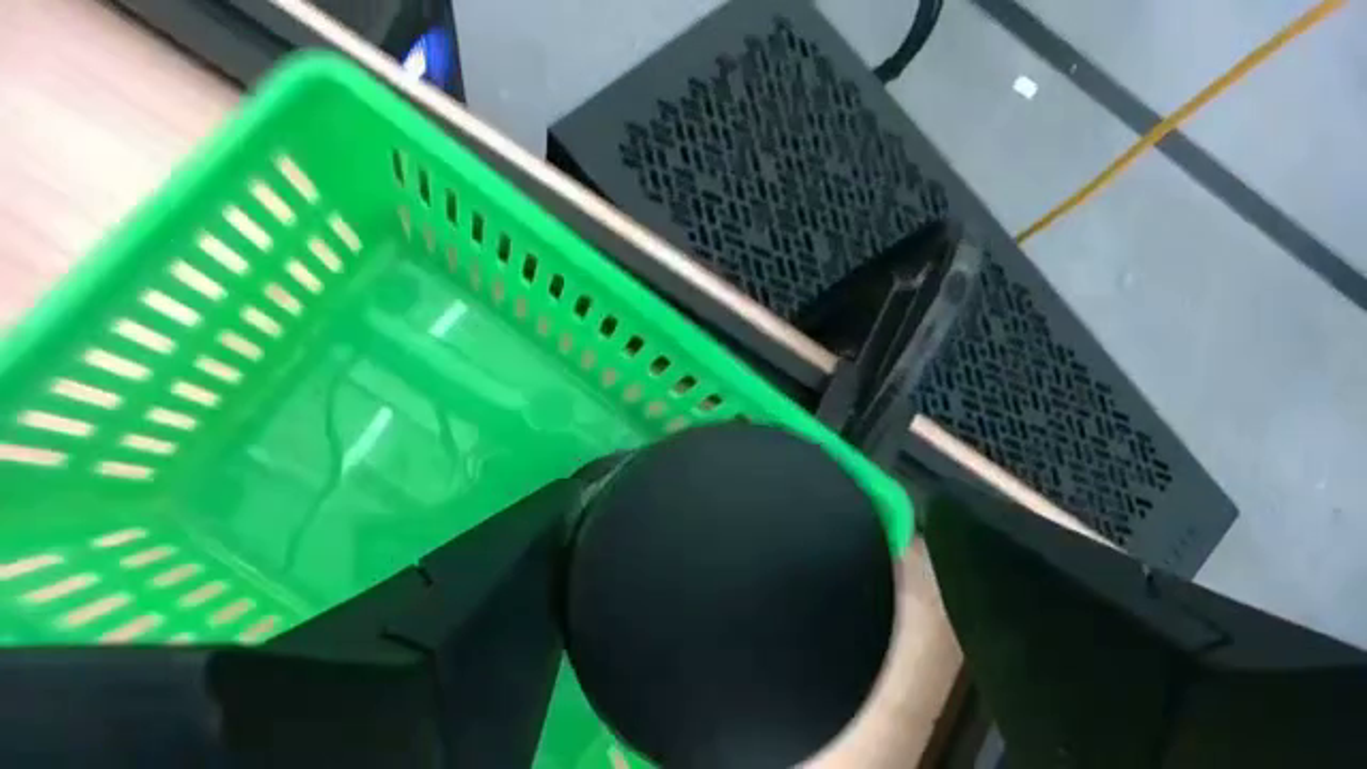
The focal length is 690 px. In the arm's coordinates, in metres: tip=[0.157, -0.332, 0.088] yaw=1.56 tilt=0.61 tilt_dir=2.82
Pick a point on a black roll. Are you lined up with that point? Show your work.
Black roll: pixel (727, 565)
Where the gripper would land if lowered vertically: (749, 504)
Error right in the image ≈ -0.010 m
Error up in the image ≈ -0.008 m
Image right, in the arm's axes = (cos(yaw), sin(yaw)) = (cos(1.56), sin(1.56)) = (0.011, 1.000)
Image up, in the arm's axes = (-sin(yaw), cos(yaw)) = (-1.000, 0.011)
Move = error right · image right + error up · image up = -0.010 · (0.011, 1.000) + (-0.008) · (-1.000, 0.011) = (0.008, -0.010) m
Target = tip + move = (0.157, -0.332) + (0.008, -0.010) = (0.165, -0.342) m
Length of the move = √(0.008² + (-0.010)²) = 0.013 m
Lined up (within 0.02 m)? 0.013 < 0.02, so yes
